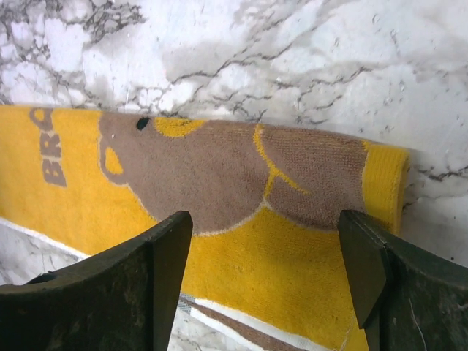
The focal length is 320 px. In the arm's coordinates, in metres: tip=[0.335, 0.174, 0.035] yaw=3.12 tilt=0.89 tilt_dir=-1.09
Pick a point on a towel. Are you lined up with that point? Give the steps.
Towel: at (83, 173)
Where the gripper would land if it went straight down: (282, 210)
Error right in the image ≈ -0.184 m
Error up in the image ≈ 0.009 m
Image right, in the arm's axes = (cos(yaw), sin(yaw)) = (cos(3.12), sin(3.12)) = (-1.000, 0.022)
Image up, in the arm's axes = (-sin(yaw), cos(yaw)) = (-0.022, -1.000)
Move = error right · image right + error up · image up = -0.184 · (-1.000, 0.022) + 0.009 · (-0.022, -1.000) = (0.184, -0.013) m
Goal = tip + move = (0.335, 0.174) + (0.184, -0.013) = (0.519, 0.161) m
Length of the move = √(0.184² + (-0.013)²) = 0.184 m
Lined up (within 0.02 m)? 0.184 ≥ 0.02, so no
